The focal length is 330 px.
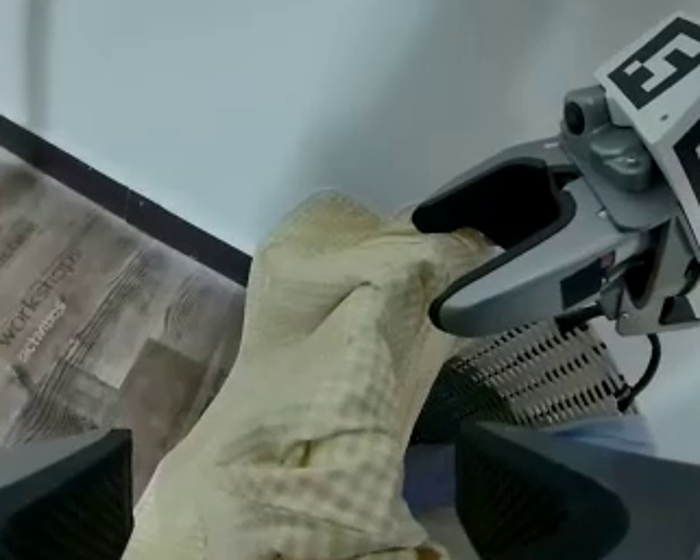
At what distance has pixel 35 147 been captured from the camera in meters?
0.378

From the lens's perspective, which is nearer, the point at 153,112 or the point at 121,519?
the point at 121,519

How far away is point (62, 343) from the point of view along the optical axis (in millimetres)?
343

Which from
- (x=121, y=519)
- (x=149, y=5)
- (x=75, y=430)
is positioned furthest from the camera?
(x=75, y=430)

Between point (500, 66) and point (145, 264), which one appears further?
point (145, 264)

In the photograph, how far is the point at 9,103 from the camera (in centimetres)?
31.9

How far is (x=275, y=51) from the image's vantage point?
29.5 cm

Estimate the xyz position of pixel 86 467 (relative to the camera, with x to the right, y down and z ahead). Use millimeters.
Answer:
(-68, 52, 64)

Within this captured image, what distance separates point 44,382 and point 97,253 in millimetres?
219

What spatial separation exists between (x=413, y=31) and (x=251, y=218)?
1.046ft

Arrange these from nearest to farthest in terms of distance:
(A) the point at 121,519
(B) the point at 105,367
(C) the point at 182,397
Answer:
(A) the point at 121,519
(B) the point at 105,367
(C) the point at 182,397

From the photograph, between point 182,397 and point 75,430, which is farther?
point 182,397

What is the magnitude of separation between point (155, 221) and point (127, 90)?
0.217 meters

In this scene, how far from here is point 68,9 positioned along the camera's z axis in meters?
0.237

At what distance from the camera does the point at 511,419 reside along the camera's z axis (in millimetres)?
401

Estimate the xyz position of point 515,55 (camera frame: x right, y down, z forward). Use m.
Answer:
(0.170, -0.215, 0.276)

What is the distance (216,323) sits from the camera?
51.2 cm

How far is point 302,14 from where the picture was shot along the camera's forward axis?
0.266 metres

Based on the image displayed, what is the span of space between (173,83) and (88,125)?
175mm

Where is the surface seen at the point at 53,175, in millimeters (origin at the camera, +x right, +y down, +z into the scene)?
(-515, -187, 421)

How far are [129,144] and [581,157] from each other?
1.670 ft

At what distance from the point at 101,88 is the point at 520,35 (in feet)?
1.625

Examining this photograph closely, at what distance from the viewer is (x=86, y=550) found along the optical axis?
0.059 metres
